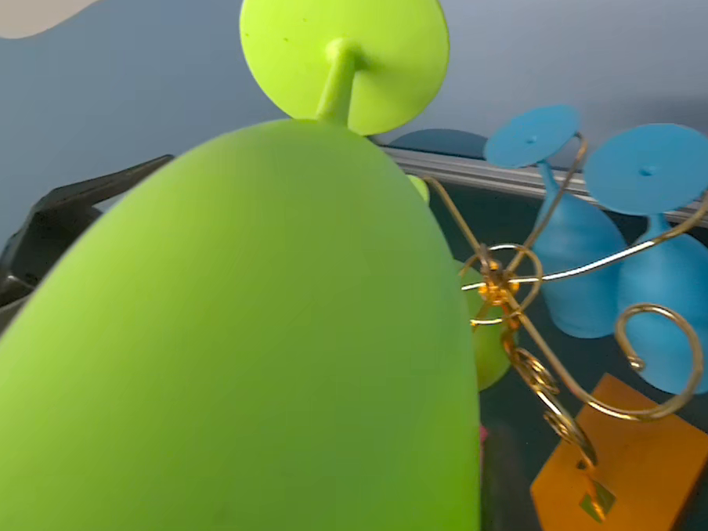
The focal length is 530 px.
what's the real distance the spot at pixel 532,103 to the spot at pixel 33,32 65 cm
Does the spot at pixel 436,70 appear closer to the camera than the spot at pixel 33,32 in this picture? yes
Between the spot at pixel 94,16 and the spot at pixel 436,70, how far is it? 74 cm
How far into the scene is the spot at pixel 94,16, counting from the camera? 76 cm
What depth does the camera see the spot at pixel 30,41 at? 73 cm
For this image, is the spot at pixel 428,65 less than 32 cm away from the camera? yes
